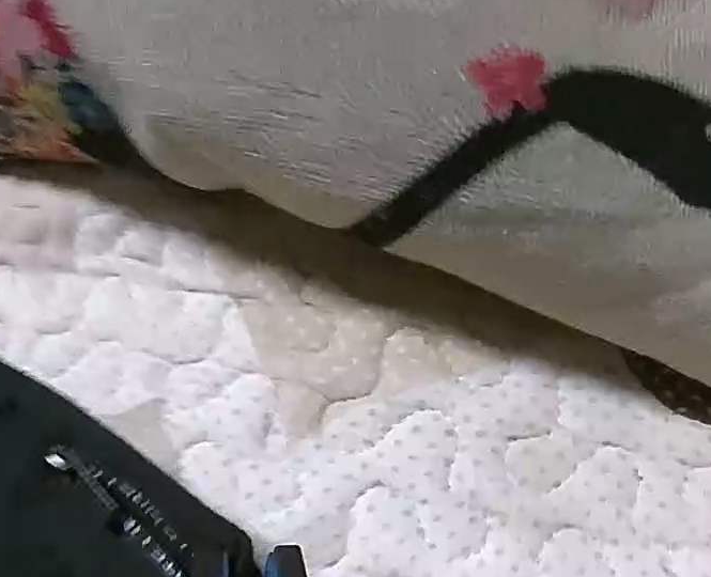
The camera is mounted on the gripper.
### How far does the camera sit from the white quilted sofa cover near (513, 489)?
148mm.

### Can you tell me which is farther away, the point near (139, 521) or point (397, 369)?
Point (397, 369).

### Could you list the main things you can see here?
Quilted fabric, a printed cloth item, a black gripper part

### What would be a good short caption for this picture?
Soft patterns, up close

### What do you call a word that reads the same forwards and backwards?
A palindrome

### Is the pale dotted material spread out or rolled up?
It is spread out.

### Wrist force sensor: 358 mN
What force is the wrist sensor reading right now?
The wrist sensor reads 358 mN.

